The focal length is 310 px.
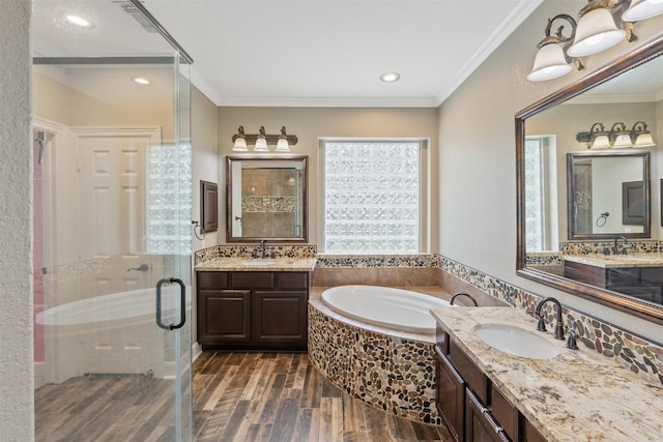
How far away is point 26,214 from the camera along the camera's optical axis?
66 cm

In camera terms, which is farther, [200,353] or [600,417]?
[200,353]

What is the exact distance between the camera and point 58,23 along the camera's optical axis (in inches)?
46.8

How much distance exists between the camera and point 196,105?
3096 millimetres

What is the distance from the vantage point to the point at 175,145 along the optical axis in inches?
71.9

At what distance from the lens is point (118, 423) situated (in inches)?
59.7

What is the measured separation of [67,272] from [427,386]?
2177mm

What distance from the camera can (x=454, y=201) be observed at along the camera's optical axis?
3176 mm

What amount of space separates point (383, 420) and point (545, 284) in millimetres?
1391

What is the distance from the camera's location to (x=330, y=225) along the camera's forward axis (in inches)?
148

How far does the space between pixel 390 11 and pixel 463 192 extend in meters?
1.67

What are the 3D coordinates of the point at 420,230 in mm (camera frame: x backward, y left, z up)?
(-3740, -1070, -113)

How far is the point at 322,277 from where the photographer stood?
12.0ft

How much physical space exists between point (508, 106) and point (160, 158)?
230 centimetres

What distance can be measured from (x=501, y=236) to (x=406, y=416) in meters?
1.45

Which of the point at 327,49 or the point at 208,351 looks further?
the point at 208,351

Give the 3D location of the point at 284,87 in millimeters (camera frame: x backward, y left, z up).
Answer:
(-3277, 499, 1414)

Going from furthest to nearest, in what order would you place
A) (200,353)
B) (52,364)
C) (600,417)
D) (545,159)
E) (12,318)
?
1. (200,353)
2. (545,159)
3. (52,364)
4. (600,417)
5. (12,318)

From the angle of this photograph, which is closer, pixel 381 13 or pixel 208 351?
pixel 381 13

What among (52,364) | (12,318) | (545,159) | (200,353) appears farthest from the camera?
(200,353)

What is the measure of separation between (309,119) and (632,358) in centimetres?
333

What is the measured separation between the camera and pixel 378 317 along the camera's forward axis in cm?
340

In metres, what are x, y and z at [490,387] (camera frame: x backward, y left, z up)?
(-1.36, -0.70, -0.73)
